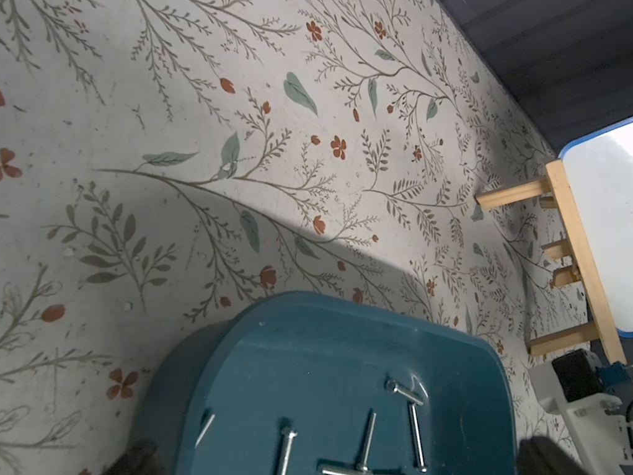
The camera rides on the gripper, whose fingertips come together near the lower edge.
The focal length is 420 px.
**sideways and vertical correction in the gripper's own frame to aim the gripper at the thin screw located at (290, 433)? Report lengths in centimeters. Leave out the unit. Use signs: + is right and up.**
(-2.4, -10.3)

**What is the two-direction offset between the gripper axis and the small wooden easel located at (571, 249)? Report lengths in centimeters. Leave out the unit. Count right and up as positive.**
(+23.3, -12.0)

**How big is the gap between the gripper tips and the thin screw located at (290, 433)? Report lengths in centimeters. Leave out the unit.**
13.6

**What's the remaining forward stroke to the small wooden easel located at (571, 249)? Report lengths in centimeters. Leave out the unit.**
29.3

